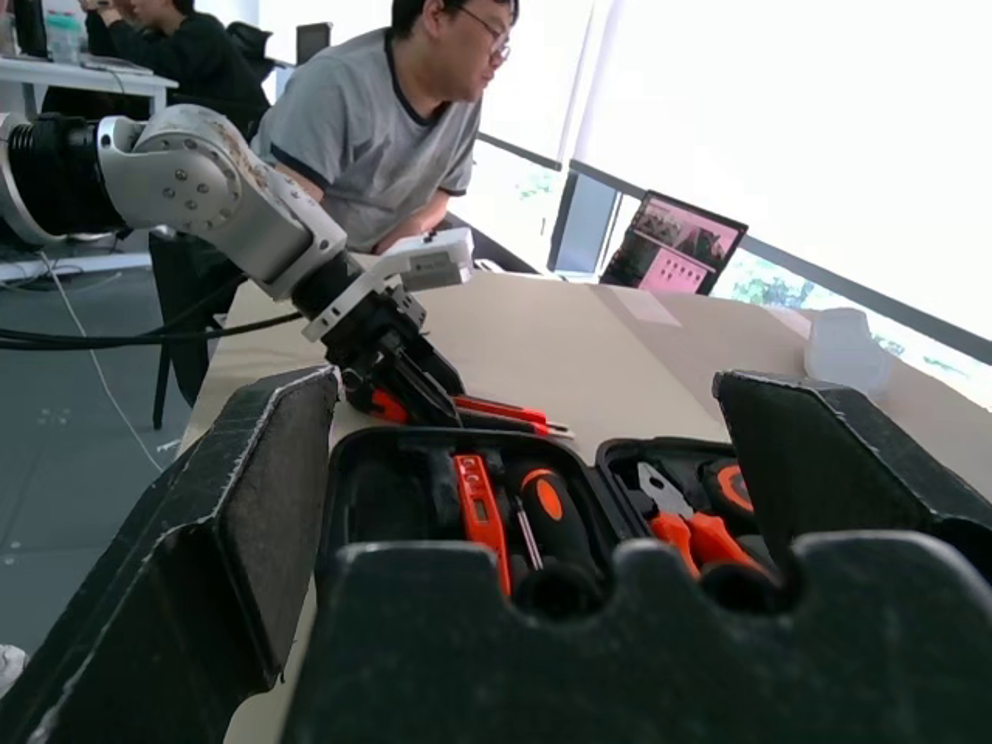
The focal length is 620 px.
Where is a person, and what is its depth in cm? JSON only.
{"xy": [396, 109], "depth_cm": 92.8}
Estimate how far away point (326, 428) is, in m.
0.099
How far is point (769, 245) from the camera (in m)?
1.148
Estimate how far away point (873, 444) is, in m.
0.067
